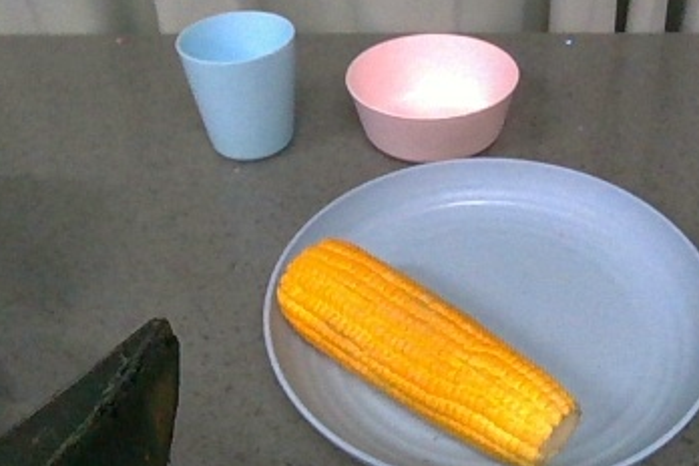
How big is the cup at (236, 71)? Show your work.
Real size ≈ 10.3 cm
Endpoints: (236, 13), (236, 159)
Size in the image = 159 − 13 = 146 px
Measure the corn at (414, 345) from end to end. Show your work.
Real size ≈ 15.8 cm
Endpoints: (289, 265), (564, 443)
Size in the image = √((564 − 289)² + (443 − 265)²) = 328 px
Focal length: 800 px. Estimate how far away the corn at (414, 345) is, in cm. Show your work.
Distance = focal length × real size / size in the image = 800 × 15.8 / 328 = 38.5 cm
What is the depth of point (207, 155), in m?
0.572
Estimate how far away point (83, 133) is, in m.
0.598
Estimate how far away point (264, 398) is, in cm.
38.7
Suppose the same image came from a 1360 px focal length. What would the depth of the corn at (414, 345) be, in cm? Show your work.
Distance = focal length × real size / size in the image = 1360 × 15.8 / 328 = 65.5 cm
